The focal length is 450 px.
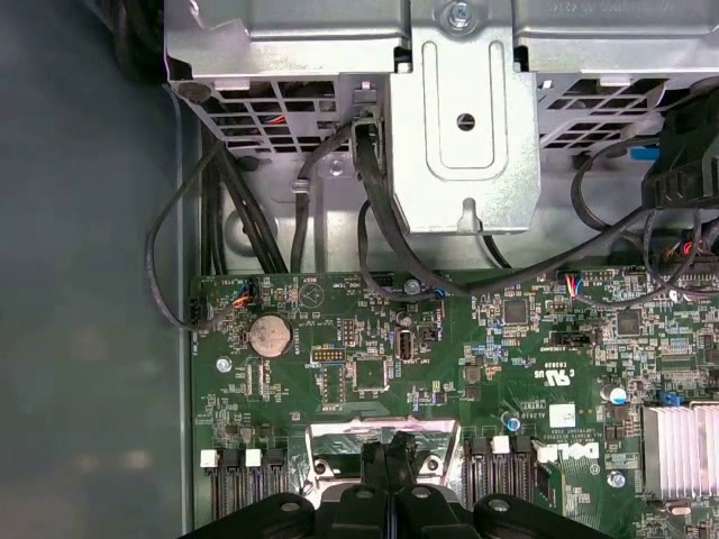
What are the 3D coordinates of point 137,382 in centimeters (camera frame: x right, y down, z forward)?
(-8.7, 4.2, 17.4)

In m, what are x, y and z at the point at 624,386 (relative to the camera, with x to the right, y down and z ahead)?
(0.136, 0.057, 0.226)

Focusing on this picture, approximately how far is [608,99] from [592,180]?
8.0 cm

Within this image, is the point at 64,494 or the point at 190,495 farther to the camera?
the point at 190,495

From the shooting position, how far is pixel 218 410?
0.728ft

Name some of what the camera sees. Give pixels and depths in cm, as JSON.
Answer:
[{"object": "metal drive cage", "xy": [466, 125], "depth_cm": 14.7}, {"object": "finned heatsink", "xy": [680, 450], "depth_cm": 21.7}]

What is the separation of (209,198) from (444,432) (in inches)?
6.83

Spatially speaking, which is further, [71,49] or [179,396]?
[179,396]

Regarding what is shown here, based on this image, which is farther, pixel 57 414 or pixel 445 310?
pixel 445 310

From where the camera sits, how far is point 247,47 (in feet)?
0.48

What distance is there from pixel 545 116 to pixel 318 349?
149mm

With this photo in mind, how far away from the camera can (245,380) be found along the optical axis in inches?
8.77

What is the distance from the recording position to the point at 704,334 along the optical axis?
0.748 ft

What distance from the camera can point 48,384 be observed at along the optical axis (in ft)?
0.41

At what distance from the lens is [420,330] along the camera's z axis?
22.5cm

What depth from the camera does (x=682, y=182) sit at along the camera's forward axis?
0.17m

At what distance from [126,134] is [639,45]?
7.37 inches

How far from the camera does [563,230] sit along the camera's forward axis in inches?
9.52
